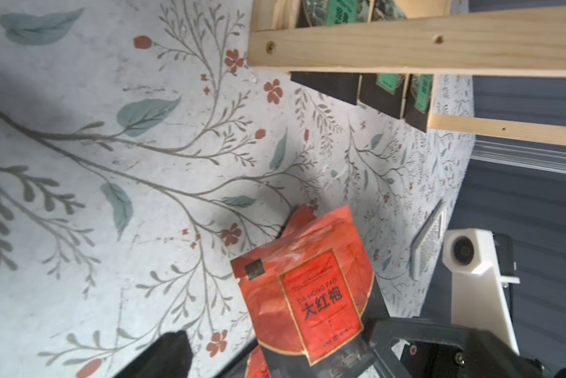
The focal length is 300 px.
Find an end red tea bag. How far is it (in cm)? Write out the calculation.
Location: (308, 285)
Edges: (256, 335), (379, 289)
Apparent size = √((379 - 256)² + (335 - 289)²) = 131 px
Real size ≈ 8.2 cm
Distance = focal length × real size / apparent size = 300 × 8.2 / 131 = 18.8 cm
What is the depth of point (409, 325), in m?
0.193
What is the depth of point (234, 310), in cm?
21.4
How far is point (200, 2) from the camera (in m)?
0.153
